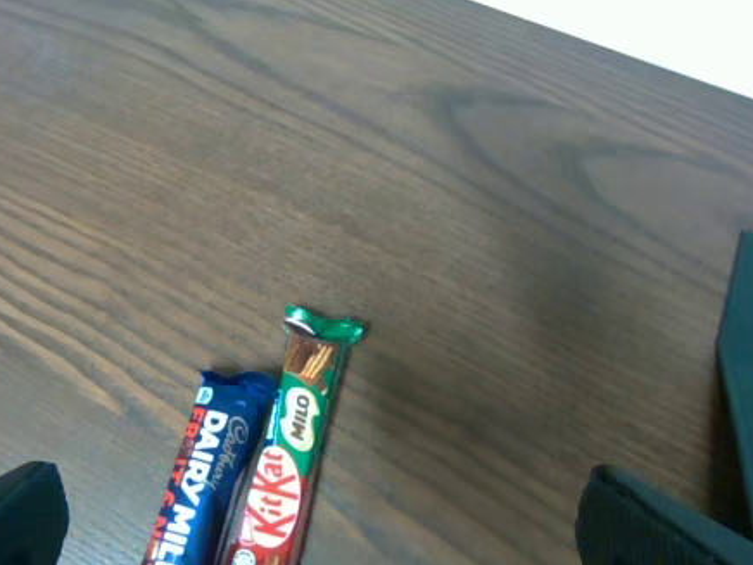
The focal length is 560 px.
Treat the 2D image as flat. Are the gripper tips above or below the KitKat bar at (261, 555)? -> above
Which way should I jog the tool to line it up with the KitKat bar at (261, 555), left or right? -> left
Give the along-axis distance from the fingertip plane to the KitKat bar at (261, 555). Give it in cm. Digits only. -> 9.1
